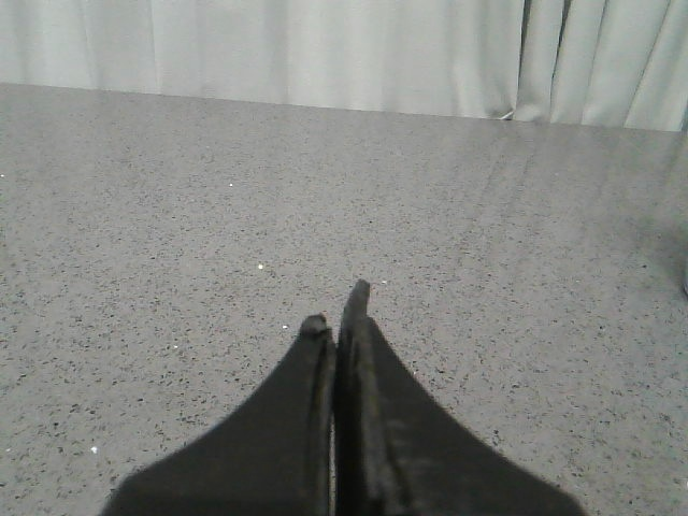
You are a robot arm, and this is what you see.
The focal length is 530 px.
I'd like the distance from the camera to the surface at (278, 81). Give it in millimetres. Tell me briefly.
Roughly 772 mm.
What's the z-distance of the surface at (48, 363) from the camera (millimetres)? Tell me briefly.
About 321 mm from the camera.
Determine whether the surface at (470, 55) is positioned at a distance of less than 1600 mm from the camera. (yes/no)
Yes.
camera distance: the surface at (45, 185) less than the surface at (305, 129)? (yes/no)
Yes.
